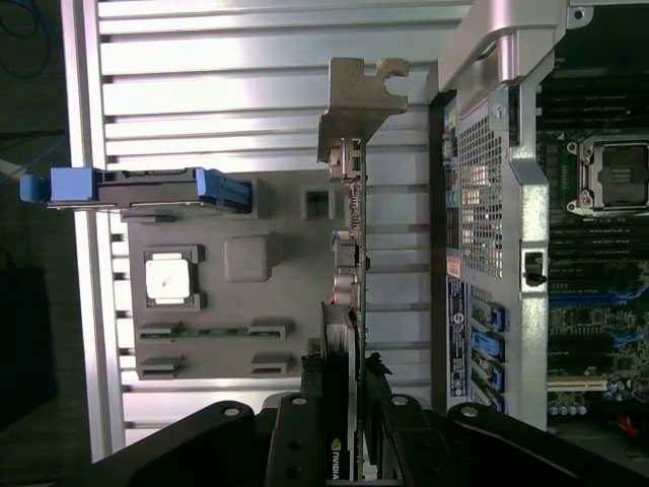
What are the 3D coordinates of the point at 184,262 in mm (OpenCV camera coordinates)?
(-135, 14, 387)

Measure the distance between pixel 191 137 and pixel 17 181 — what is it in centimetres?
126.7

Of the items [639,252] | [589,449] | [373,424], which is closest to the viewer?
[373,424]

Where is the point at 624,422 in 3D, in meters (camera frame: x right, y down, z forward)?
(0.272, 0.158, 0.358)

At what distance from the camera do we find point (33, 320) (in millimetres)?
1322

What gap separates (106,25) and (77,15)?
3.2 centimetres

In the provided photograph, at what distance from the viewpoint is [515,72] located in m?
0.231

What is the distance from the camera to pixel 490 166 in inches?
10.79

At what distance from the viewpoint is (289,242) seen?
1.313 feet

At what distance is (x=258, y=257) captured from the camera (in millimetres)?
260

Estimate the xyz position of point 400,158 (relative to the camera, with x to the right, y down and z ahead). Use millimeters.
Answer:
(76, -89, 398)

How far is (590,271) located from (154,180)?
388 millimetres

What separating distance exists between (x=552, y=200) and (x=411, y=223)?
0.437 ft

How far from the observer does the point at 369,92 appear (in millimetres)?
116

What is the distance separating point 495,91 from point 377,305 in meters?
0.232

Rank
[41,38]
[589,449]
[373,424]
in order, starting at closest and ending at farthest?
[373,424] < [589,449] < [41,38]

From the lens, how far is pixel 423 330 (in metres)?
0.407

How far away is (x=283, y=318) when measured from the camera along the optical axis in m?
0.405

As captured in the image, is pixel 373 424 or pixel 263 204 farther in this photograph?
pixel 263 204

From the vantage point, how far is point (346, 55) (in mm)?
392

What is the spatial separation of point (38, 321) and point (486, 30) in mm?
1560

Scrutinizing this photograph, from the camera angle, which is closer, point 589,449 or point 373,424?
point 373,424

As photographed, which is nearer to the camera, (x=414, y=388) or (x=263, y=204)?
(x=263, y=204)
